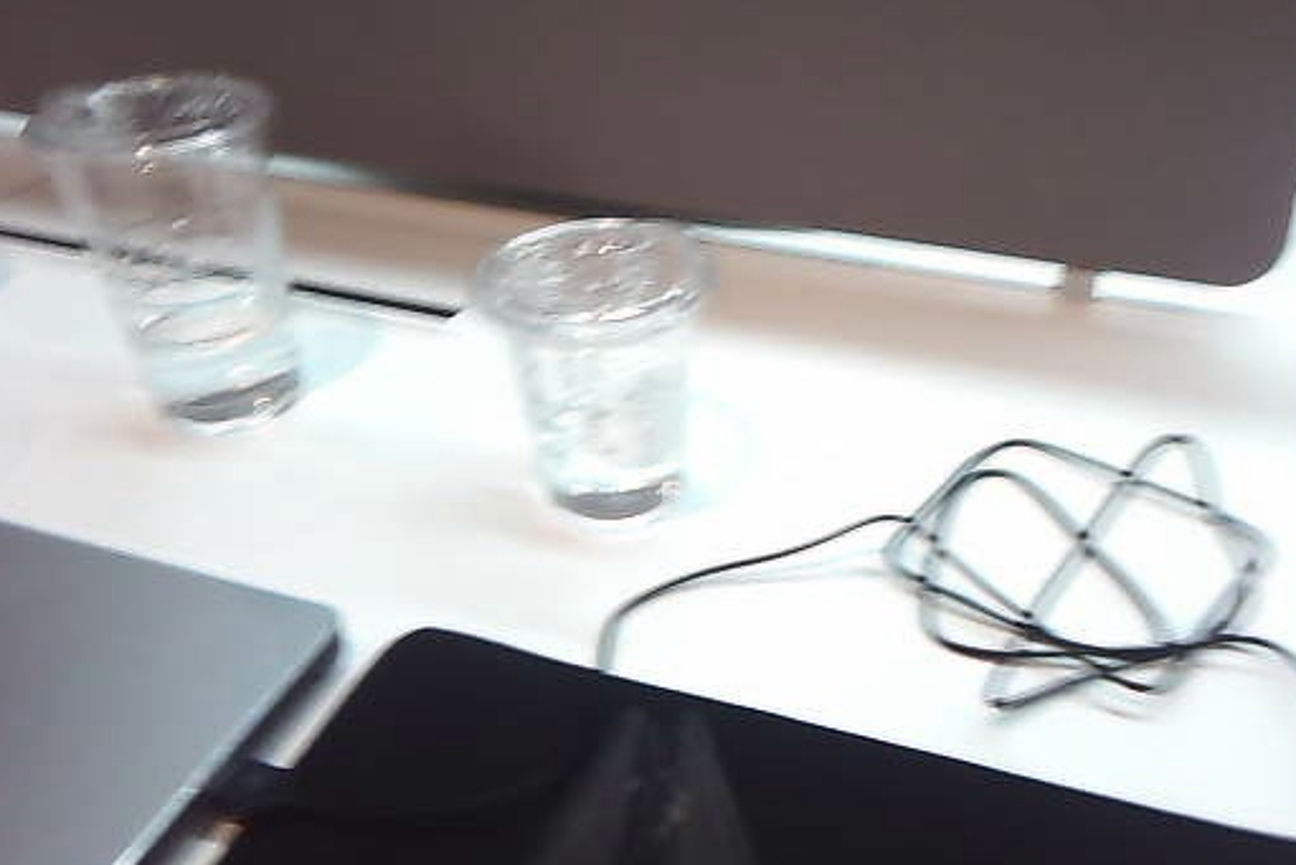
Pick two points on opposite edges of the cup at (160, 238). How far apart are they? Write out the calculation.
Real span ≈ 15.5 cm
Edges: (143, 77), (181, 419)
Apparent span = √((181 − 143)² + (419 − 77)²) = 344 px
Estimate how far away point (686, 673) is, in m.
0.41
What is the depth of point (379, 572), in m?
0.45
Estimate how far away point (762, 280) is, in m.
0.67
